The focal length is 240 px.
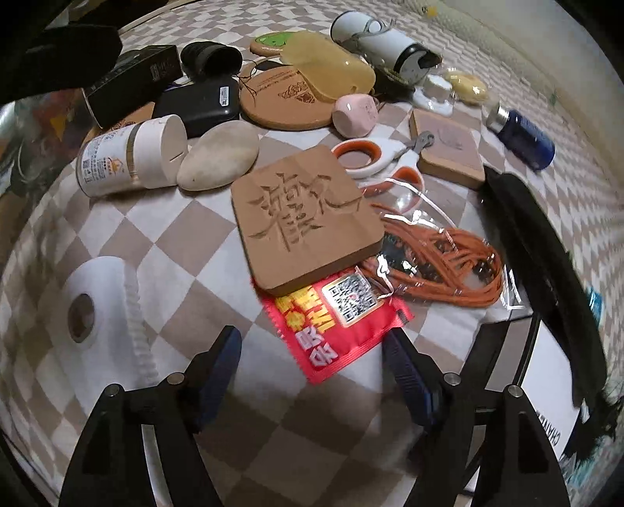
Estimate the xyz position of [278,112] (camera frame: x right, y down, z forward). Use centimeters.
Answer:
(-2.8, -12.1, 15.8)

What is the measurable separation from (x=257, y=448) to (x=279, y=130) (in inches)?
8.16

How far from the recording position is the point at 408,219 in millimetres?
139

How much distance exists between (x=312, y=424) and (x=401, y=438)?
0.162 ft

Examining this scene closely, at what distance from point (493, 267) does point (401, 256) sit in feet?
0.241

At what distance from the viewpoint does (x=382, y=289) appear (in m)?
0.120

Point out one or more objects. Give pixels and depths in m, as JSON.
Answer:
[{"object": "checkered bed", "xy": [163, 233], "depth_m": 0.125}, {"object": "red sachet", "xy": [335, 312], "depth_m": 0.116}, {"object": "carved wooden coaster", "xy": [304, 218], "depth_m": 0.114}]

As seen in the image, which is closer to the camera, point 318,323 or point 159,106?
point 318,323

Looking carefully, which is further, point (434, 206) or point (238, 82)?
point (238, 82)

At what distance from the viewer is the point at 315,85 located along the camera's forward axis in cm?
16.2

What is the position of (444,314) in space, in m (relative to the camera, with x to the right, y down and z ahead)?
(0.075, 0.026, 0.122)

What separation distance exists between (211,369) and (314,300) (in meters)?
0.059

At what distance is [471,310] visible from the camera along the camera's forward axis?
124mm

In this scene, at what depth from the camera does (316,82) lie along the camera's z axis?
0.161 metres

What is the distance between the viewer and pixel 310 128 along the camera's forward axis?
16.3 centimetres

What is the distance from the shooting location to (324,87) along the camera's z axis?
0.521ft

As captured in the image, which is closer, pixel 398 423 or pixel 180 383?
pixel 180 383

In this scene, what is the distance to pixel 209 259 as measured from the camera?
122 mm
